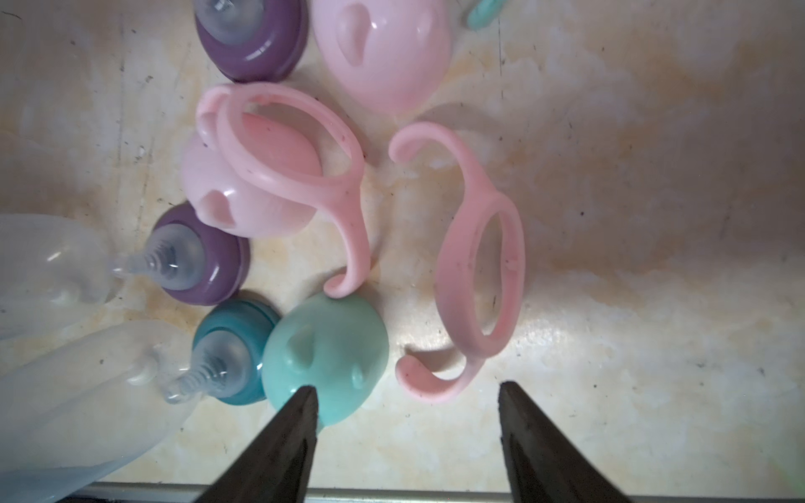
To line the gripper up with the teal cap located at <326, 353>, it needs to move 4.0 cm to the left.
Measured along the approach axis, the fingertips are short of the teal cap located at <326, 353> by 3.9 cm.
